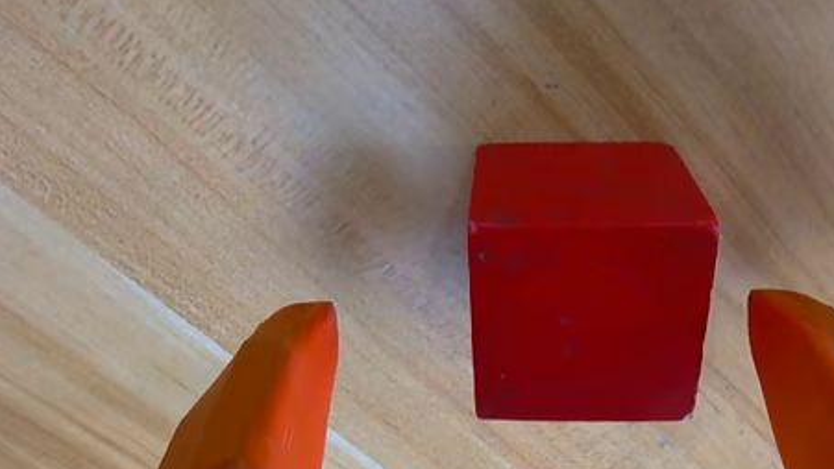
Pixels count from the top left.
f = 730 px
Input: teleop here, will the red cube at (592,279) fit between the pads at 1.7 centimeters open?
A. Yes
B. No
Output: B
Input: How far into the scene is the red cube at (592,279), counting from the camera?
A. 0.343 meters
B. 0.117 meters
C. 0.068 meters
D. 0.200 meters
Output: B
